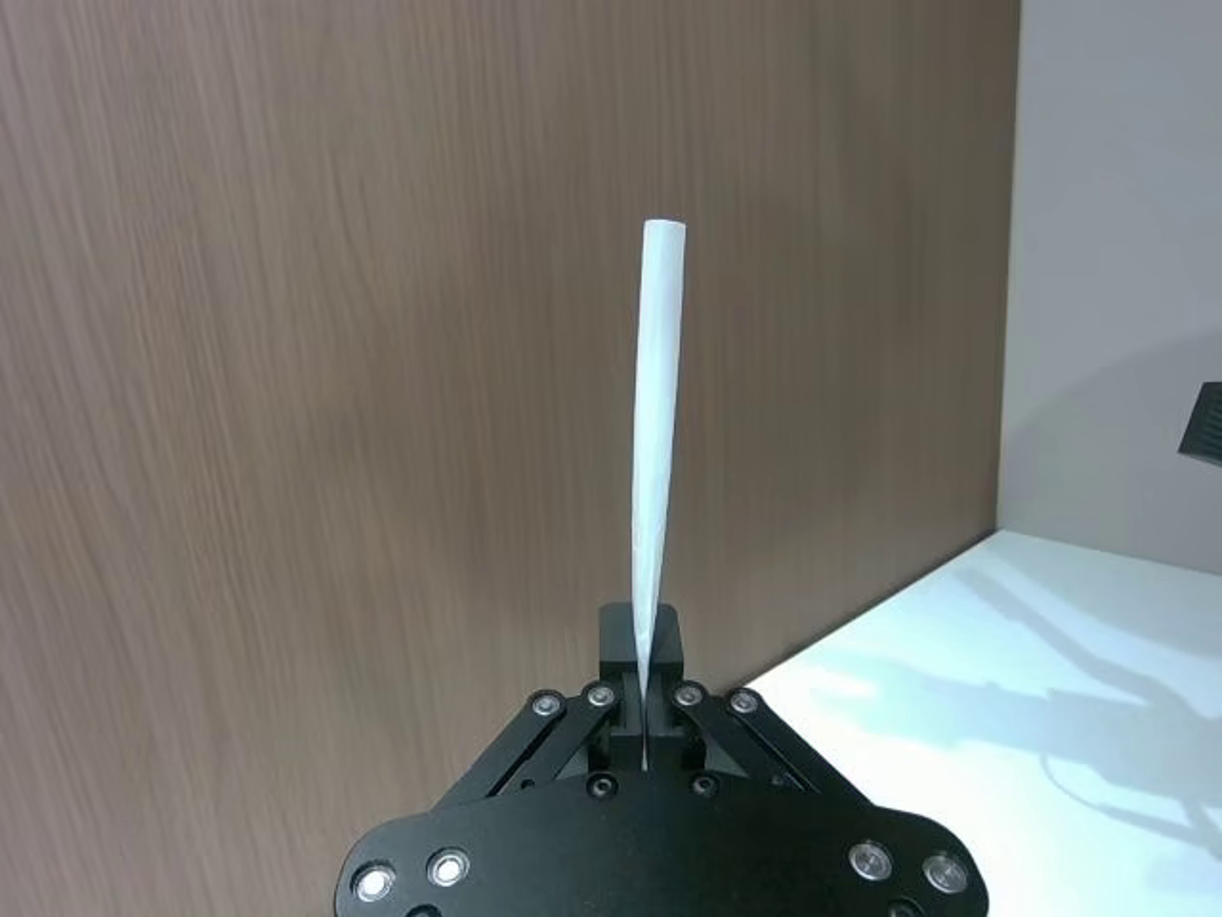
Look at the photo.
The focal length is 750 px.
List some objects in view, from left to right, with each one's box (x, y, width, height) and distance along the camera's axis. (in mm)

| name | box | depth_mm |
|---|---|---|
| black plastic part | [334, 604, 655, 313] | 113 |
| black plastic part | [1178, 382, 44, 82] | 183 |

